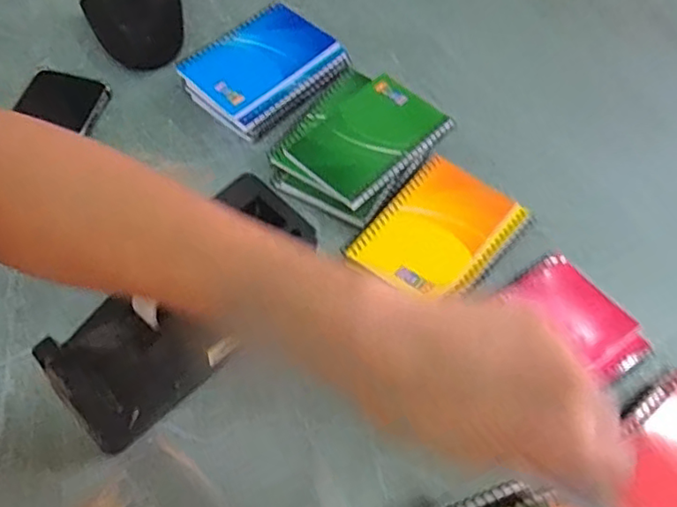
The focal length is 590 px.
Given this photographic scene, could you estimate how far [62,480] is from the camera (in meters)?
0.381

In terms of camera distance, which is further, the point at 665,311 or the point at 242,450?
the point at 665,311

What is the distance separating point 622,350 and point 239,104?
14.43 inches

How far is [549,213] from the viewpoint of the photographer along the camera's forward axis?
569 mm

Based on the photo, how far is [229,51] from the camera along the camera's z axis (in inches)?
22.04

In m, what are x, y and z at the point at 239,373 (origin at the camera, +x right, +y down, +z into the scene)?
(-0.077, 0.093, 0.439)

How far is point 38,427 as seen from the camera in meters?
0.397

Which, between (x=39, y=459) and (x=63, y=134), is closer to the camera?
(x=63, y=134)

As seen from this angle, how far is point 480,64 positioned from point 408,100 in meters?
0.130

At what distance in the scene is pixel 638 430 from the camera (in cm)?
44.4

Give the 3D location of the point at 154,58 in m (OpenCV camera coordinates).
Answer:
(-0.186, -0.193, 0.581)

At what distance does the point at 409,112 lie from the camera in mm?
564

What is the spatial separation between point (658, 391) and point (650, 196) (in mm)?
201

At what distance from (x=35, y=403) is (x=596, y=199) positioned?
1.678ft

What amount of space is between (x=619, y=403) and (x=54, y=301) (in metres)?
0.440

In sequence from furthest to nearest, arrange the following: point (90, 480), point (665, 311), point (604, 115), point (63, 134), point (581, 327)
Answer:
point (604, 115), point (665, 311), point (581, 327), point (90, 480), point (63, 134)

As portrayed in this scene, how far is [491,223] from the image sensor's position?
521 mm

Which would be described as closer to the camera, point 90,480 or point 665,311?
point 90,480

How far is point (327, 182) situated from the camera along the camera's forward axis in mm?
505

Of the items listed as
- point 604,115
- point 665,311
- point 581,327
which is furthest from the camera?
point 604,115

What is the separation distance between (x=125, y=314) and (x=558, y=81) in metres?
0.500

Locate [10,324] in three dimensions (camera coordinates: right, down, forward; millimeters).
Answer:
(-265, 57, 434)

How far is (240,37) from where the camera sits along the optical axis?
0.569m
